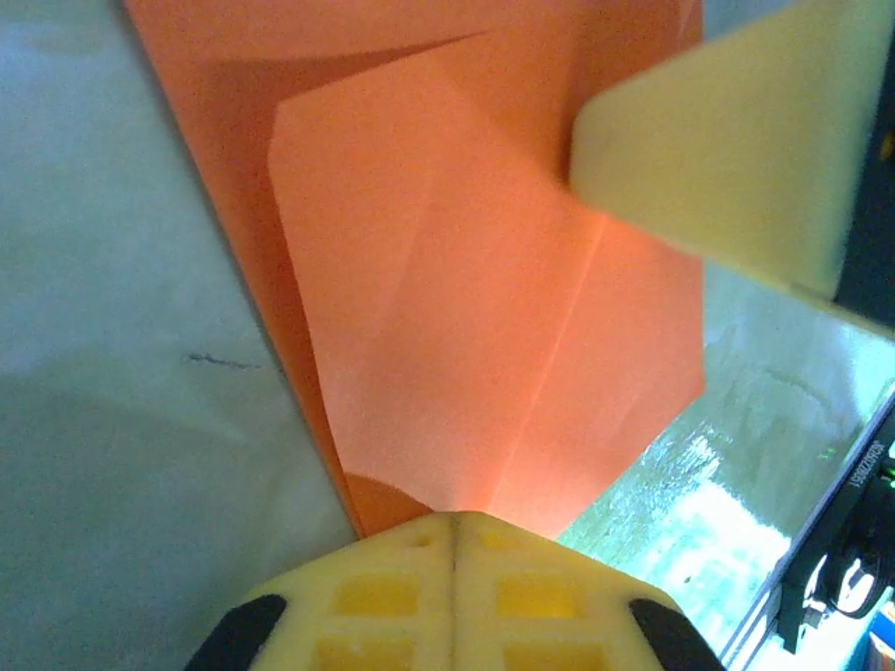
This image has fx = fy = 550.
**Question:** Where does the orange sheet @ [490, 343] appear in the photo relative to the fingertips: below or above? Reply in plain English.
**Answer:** In the photo, the orange sheet @ [490, 343] is above the fingertips.

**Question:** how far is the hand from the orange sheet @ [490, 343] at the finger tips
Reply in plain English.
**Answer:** The Euclidean distance from the gripper fingertips to the orange sheet @ [490, 343] is 0.030 meters.

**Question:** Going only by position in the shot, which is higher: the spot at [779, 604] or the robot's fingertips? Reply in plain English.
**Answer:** In the shot, the robot's fingertips appear higher than the spot at [779, 604].

